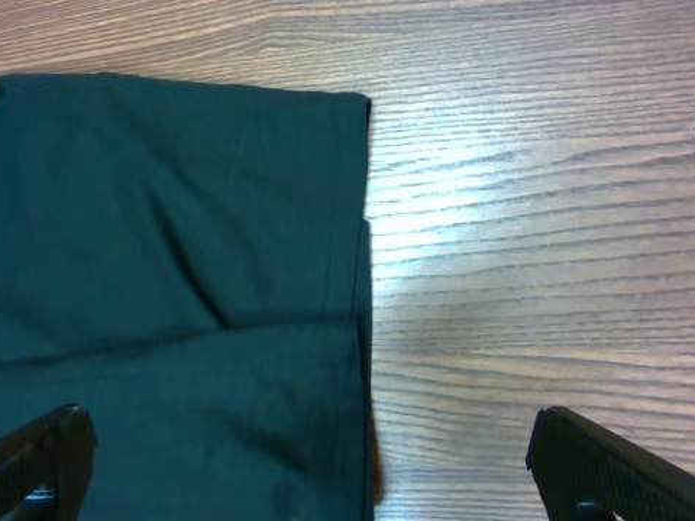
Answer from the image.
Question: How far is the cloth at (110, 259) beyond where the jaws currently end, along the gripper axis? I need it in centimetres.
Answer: approximately 23.5 cm

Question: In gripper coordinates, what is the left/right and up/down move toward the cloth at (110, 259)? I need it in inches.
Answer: left 5.8 in; down 2.8 in

